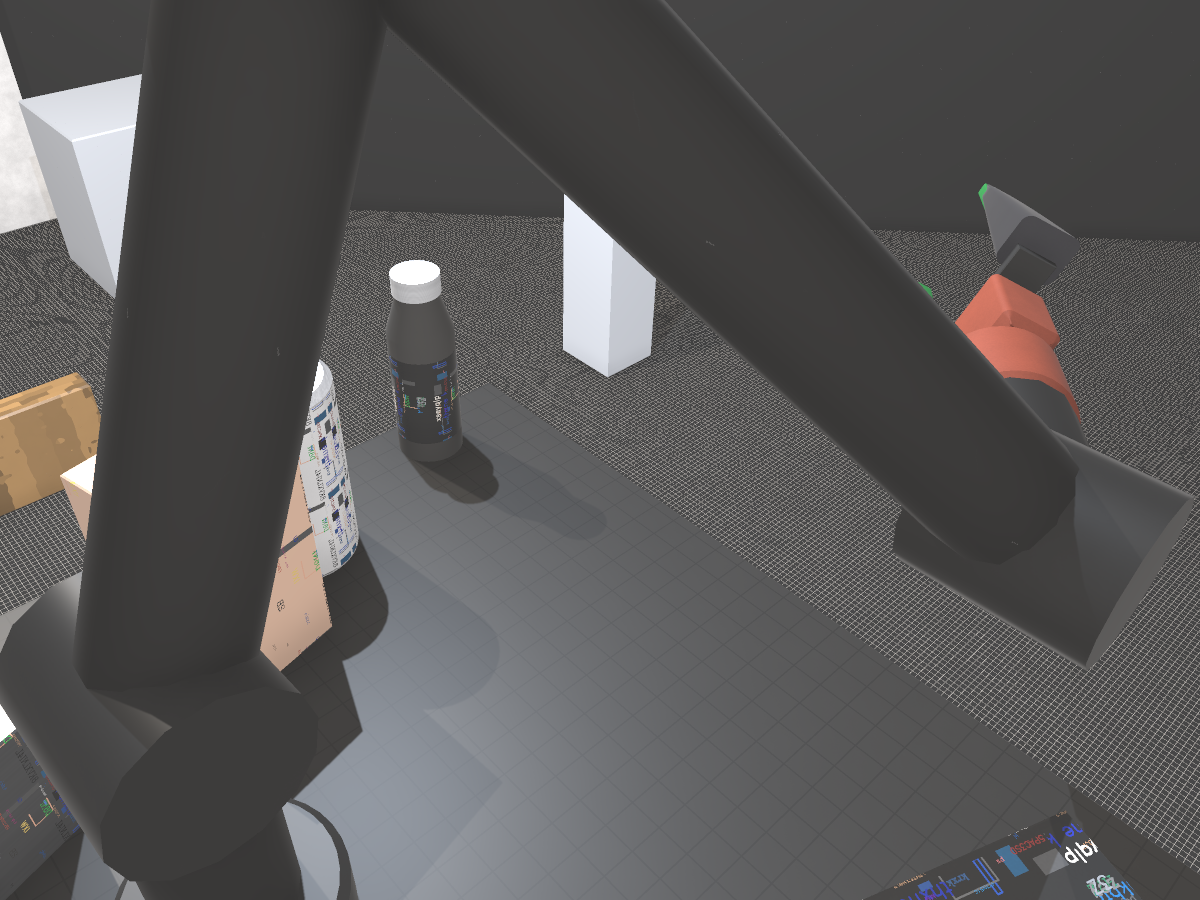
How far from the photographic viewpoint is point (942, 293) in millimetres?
2721

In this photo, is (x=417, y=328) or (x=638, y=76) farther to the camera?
(x=417, y=328)

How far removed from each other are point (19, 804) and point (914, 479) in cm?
38.1

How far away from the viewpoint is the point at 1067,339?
2.554m

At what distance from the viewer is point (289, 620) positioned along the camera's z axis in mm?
518

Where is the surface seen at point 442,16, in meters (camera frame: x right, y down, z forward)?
(-0.037, -0.101, 0.235)

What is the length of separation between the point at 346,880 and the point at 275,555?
175 millimetres

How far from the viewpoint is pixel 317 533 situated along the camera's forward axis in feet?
1.824

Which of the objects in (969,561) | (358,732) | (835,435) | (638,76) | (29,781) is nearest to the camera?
(638,76)

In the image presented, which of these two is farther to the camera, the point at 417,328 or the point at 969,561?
the point at 417,328

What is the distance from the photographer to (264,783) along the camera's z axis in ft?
1.055

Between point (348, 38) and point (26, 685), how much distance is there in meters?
0.217

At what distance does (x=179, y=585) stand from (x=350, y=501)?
299 millimetres

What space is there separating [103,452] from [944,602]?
175.6cm

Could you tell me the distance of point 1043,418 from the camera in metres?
0.389

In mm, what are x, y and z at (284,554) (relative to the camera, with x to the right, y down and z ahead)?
(-155, 51, 495)

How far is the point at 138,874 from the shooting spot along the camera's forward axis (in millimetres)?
299

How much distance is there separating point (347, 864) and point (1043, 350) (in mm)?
366

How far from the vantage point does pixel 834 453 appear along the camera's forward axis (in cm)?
216.4

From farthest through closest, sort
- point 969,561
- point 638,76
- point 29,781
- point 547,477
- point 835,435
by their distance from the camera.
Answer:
point 547,477 → point 29,781 → point 969,561 → point 835,435 → point 638,76

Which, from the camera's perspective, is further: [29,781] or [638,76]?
[29,781]

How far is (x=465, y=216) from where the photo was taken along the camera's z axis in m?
3.005

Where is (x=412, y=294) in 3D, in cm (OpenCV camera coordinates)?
(-11.0, -9.2, 59.4)
